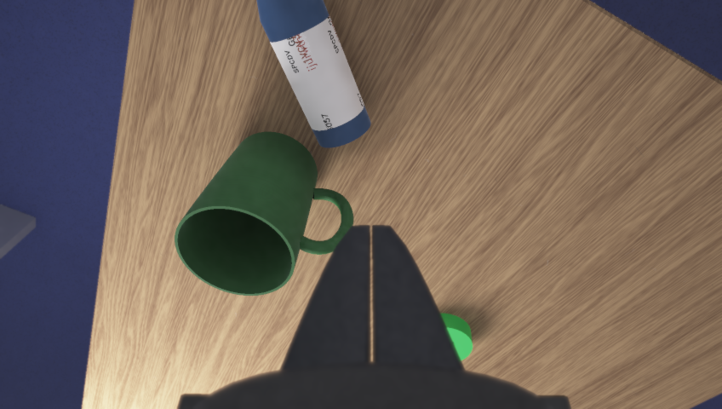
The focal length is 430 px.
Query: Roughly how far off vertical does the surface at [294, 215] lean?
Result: ~2°
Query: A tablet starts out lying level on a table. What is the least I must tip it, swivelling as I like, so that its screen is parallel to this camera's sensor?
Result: ~37°
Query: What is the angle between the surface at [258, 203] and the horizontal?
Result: ~89°
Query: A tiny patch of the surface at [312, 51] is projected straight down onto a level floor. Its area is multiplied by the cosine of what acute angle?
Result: ~21°
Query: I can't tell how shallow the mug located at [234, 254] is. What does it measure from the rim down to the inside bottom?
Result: ~10.7 cm
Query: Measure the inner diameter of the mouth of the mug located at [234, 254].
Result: ~8.0 cm
